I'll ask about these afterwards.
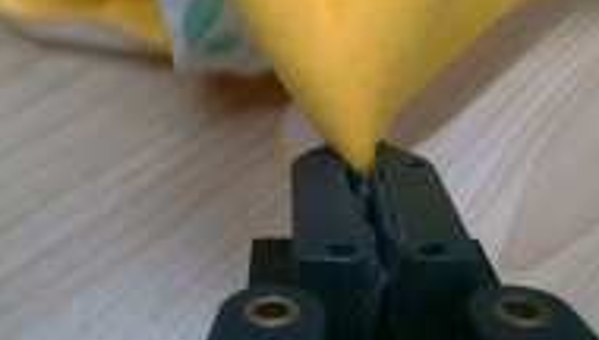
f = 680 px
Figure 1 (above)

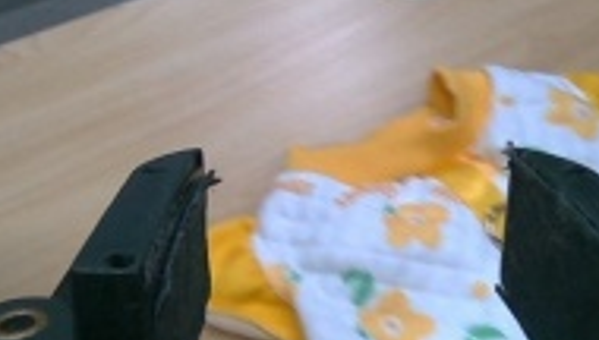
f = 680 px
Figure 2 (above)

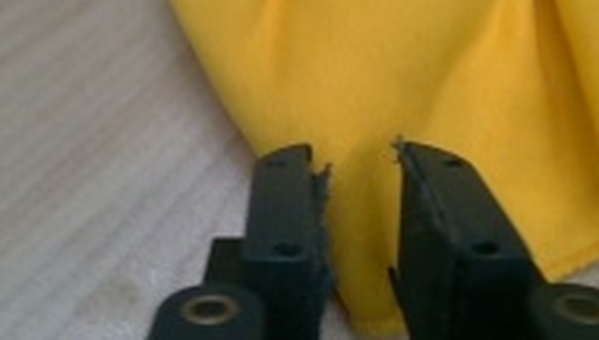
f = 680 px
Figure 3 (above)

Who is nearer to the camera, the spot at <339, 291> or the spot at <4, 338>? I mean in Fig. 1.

The spot at <339, 291>, it seems.

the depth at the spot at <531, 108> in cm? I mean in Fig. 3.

Maybe 12.5 centimeters.

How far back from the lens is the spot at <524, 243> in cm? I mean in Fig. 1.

About 15.5 centimeters from the camera.

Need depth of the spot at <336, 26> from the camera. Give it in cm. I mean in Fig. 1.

I'd say 10.1 centimeters.

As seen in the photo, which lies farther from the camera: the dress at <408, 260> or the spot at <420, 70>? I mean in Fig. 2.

the spot at <420, 70>

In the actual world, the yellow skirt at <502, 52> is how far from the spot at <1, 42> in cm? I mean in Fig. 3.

About 9.5 centimeters, straight-line.

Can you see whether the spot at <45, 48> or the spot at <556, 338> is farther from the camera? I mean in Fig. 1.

It's the spot at <45, 48>.

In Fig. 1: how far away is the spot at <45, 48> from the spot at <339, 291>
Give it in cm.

About 11.6 centimeters apart.

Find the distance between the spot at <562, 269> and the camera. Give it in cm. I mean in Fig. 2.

Its depth is about 8.4 centimeters.

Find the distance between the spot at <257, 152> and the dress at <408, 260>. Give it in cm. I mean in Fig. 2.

Somewhere around 10.6 centimeters.

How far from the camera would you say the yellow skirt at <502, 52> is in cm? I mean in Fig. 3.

About 13.1 centimeters.

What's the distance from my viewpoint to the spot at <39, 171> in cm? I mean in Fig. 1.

Looks like 14.9 centimeters.

